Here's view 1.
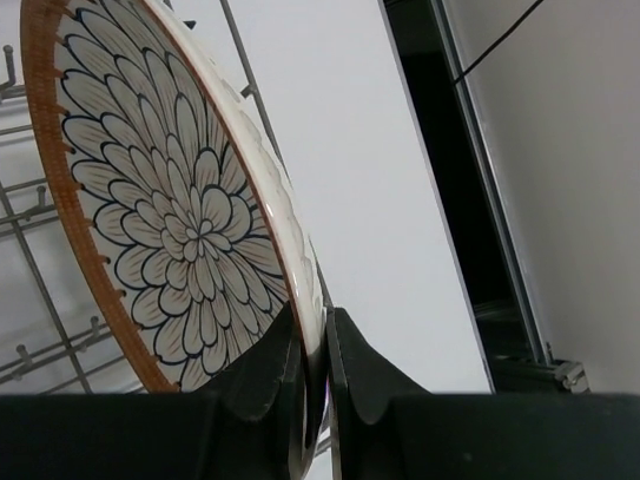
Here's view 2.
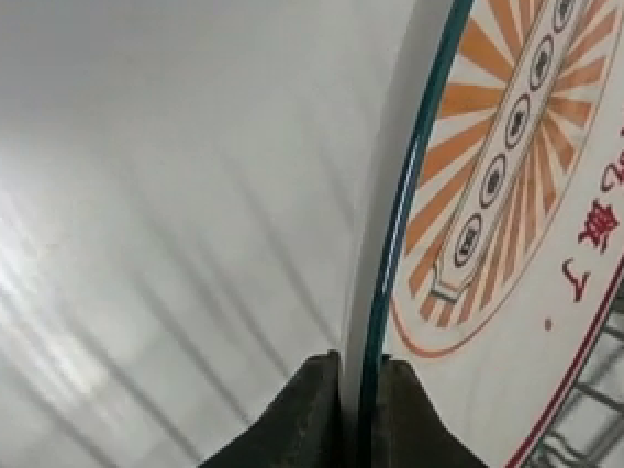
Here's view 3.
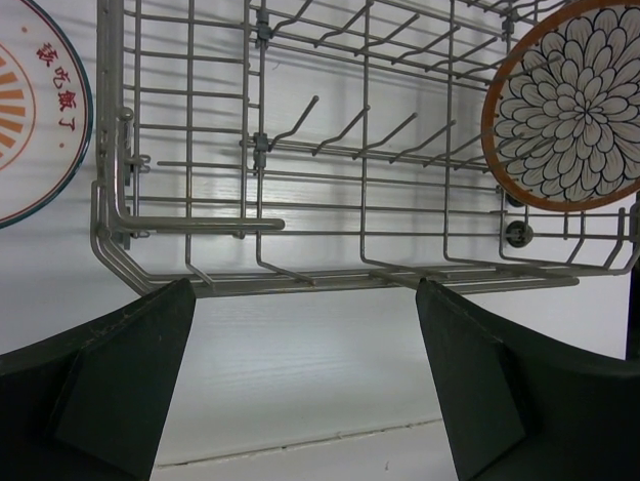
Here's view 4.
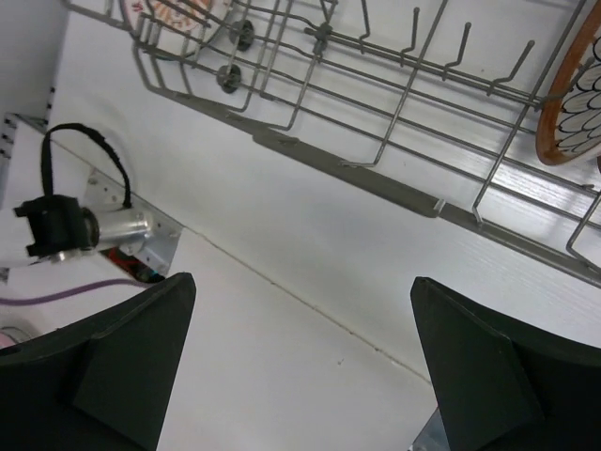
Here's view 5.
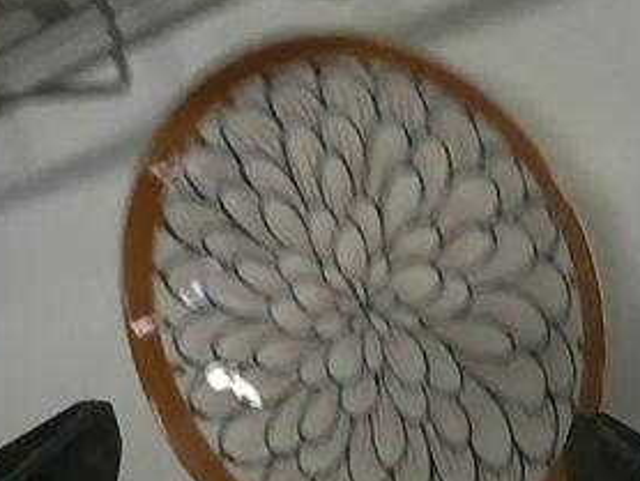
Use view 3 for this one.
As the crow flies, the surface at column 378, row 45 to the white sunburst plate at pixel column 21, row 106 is 13.6 inches.
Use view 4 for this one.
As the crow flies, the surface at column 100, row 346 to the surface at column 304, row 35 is 17.3 inches.
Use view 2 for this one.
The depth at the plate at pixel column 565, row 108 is 7.4 inches.
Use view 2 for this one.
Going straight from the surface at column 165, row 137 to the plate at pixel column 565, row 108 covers 8.0 inches.
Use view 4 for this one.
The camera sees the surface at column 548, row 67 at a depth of 13.4 inches.
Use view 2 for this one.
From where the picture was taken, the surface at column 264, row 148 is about 15.3 inches away.
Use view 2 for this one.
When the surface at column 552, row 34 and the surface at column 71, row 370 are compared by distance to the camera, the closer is the surface at column 552, row 34.
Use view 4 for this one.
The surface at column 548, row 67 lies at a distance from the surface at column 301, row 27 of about 10.4 inches.
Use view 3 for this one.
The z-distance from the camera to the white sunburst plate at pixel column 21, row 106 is 12.3 inches.
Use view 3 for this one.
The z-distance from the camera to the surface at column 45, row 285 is 12.9 inches.
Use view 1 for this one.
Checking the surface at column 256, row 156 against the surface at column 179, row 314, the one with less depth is the surface at column 256, row 156.
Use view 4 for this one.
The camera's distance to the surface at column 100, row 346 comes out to 3.2 inches.
